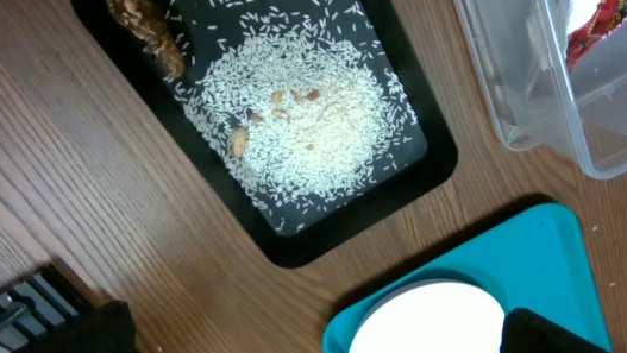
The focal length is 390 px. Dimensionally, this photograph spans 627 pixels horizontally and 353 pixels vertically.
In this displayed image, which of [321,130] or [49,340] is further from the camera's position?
[321,130]

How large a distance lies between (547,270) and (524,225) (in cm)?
7.9

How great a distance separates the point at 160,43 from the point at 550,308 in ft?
1.660

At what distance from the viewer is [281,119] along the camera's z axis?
0.326 meters

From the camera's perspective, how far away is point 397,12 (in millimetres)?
311

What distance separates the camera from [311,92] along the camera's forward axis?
321 millimetres

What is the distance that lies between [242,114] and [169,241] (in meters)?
0.137

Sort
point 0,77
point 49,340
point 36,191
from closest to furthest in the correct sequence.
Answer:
point 49,340
point 0,77
point 36,191

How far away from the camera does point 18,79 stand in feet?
0.948

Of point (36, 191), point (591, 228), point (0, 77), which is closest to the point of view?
point (0, 77)

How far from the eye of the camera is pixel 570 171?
0.393 m

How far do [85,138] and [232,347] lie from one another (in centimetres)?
25.4

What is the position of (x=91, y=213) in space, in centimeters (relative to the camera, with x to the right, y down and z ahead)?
(-19.1, 3.2, 33.3)

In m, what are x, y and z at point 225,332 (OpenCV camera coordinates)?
(-0.092, 0.163, 0.401)

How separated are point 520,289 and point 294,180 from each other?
11.92 inches

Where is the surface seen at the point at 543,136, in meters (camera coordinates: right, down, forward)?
(0.198, -0.035, 0.327)

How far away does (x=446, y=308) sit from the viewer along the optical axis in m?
0.429

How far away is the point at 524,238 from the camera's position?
1.355ft

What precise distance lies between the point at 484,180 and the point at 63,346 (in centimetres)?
38.0

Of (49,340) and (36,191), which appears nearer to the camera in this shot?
(49,340)

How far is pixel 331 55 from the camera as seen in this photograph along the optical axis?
313mm

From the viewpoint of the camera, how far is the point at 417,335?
0.437 meters

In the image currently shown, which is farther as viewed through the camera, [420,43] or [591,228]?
[591,228]
